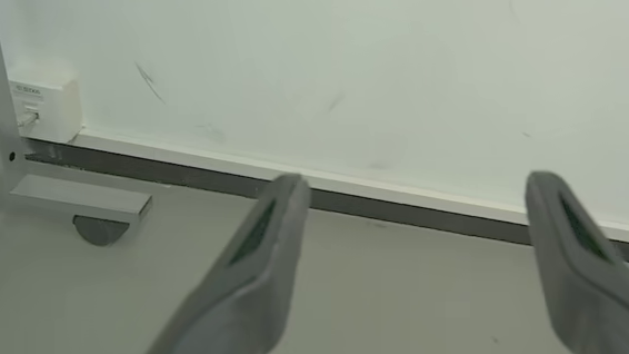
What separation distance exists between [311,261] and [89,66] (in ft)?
1.33

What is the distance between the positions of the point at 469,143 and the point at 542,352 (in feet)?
0.97

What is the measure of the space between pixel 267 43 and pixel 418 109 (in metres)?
0.22

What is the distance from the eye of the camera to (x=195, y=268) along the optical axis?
748 mm

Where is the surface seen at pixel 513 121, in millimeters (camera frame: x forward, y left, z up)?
(720, -278, 76)

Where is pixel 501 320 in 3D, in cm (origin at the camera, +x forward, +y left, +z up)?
(71.1, -25.3, -19.4)

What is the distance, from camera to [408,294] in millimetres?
738

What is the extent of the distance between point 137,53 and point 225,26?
0.13m

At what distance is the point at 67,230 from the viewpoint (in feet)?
2.57

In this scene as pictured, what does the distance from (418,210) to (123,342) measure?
43.0 centimetres

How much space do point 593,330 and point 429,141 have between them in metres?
0.70

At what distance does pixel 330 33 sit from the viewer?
2.291 ft

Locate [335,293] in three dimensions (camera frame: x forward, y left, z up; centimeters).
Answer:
(73.4, -3.0, -15.4)

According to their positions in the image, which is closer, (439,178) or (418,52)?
(418,52)

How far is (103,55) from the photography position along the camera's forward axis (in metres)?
0.77

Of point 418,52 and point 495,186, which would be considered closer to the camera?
point 418,52

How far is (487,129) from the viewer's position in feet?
2.41

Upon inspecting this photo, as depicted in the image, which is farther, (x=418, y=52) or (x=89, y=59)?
(x=89, y=59)

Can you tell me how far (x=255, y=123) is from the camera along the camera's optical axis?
79.4cm

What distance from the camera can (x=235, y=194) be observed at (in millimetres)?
865

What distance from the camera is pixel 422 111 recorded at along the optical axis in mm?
736
